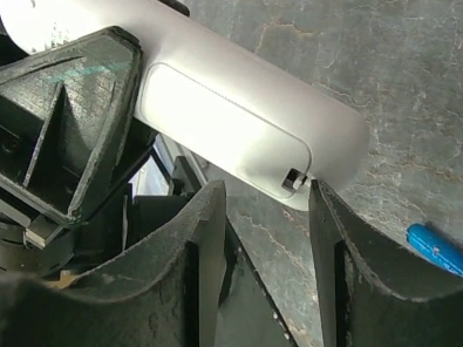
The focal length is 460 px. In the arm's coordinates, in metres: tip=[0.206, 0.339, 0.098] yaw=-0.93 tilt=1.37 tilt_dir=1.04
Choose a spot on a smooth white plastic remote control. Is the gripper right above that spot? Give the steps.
Smooth white plastic remote control: pixel (242, 113)
Spot straight below the gripper: (279, 191)
Gap right in the picture ≈ 0.008 m (as if seen from straight overhead; perspective puts the point's pixel left of the landing spot)
Gap up in the picture ≈ 0.022 m
Picture right, in the arm's axes = (cos(yaw), sin(yaw)) = (cos(-0.93), sin(-0.93)) = (0.598, -0.802)
Picture up, in the arm's axes = (-sin(yaw), cos(yaw)) = (0.802, 0.598)
Move = gap right × picture right + gap up × picture up = 0.008 × (0.598, -0.802) + 0.022 × (0.802, 0.598) = (0.022, 0.007) m
Goal = tip + move = (0.206, 0.339) + (0.022, 0.007) = (0.228, 0.346) m
Length of the move = √(0.022² + 0.007²) = 0.023 m
Lined up (within 0.02 m)? 0.023 ≥ 0.02, so no
